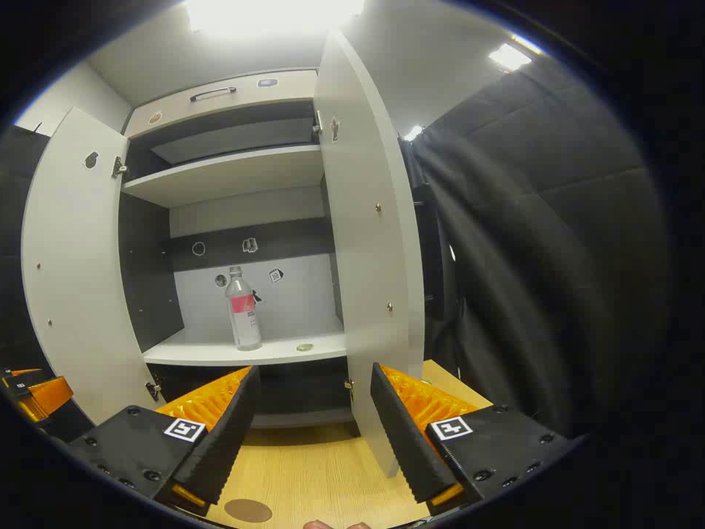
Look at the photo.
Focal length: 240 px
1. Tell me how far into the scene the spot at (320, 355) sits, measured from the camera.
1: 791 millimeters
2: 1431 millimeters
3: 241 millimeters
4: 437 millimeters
4
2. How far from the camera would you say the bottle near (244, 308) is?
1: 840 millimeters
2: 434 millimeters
2
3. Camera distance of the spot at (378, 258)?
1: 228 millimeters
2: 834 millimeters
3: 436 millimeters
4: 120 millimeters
1
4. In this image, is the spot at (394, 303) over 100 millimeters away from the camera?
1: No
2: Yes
2
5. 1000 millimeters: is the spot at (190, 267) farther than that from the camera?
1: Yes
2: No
2
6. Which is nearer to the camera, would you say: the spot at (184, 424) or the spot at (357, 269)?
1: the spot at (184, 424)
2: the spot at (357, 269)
1
